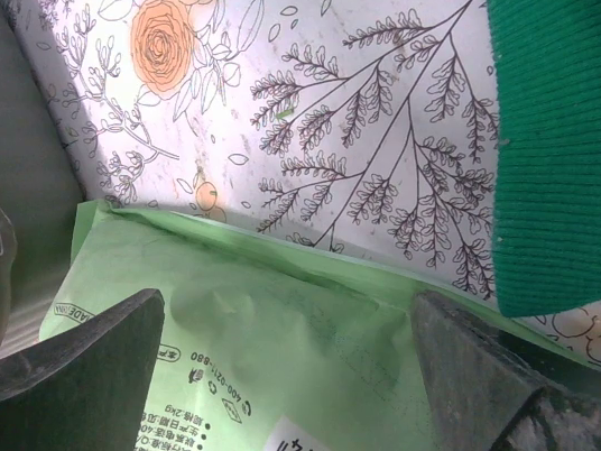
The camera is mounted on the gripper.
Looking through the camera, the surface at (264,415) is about 5.4 in away.
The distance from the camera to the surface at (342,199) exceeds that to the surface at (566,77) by 2.7 in.
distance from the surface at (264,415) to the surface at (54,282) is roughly 5.7 in
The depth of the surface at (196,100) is 7.6 in.
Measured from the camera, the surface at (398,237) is 6.0 in away.
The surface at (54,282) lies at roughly 9.0 in from the camera.
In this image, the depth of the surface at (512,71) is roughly 4.0 in.
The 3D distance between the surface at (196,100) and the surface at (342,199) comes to 2.9 in.
